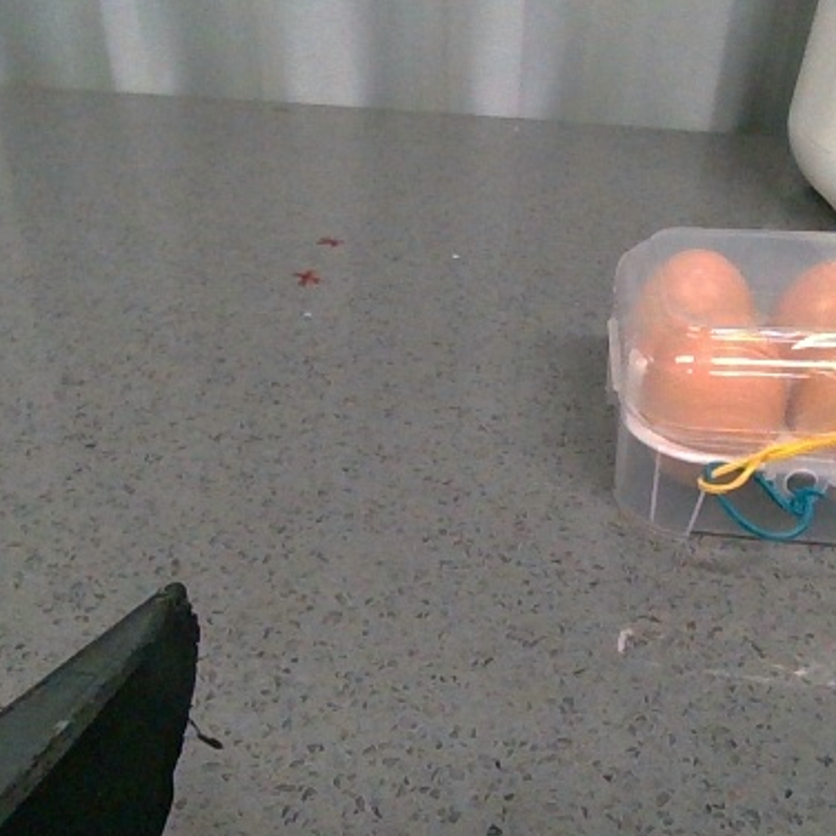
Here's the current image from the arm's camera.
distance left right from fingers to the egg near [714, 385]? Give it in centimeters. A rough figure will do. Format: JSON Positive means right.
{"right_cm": 6}
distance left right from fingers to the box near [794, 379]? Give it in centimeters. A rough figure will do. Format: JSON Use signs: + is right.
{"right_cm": 8}
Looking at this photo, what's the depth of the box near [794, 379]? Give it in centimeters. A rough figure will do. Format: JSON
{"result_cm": 24}
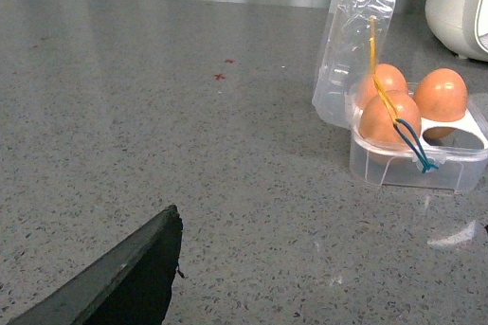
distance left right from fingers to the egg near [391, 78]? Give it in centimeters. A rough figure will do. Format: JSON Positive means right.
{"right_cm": 6}
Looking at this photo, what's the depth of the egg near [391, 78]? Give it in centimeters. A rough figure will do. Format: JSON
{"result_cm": 29}
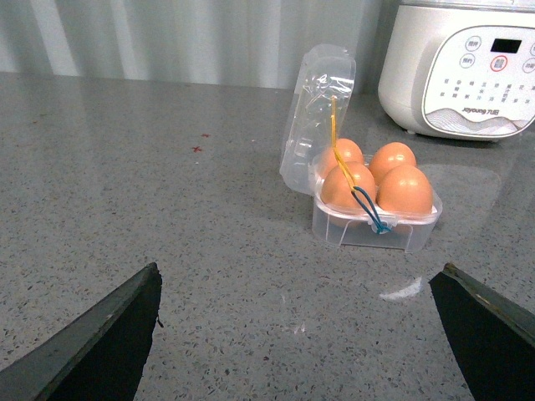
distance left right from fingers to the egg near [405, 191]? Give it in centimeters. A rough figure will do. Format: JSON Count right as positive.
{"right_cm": 9}
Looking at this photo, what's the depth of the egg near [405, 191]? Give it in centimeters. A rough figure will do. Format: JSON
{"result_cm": 25}
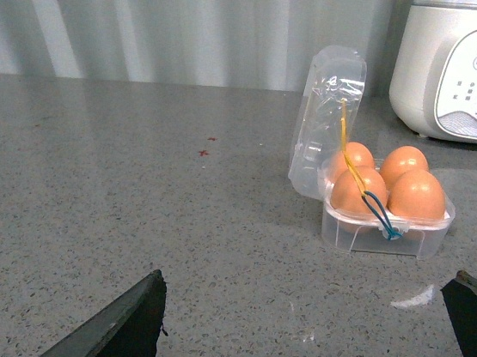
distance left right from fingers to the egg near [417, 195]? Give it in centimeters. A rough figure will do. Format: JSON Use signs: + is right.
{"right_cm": 10}
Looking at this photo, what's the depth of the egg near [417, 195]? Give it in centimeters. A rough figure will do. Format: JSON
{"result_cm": 25}
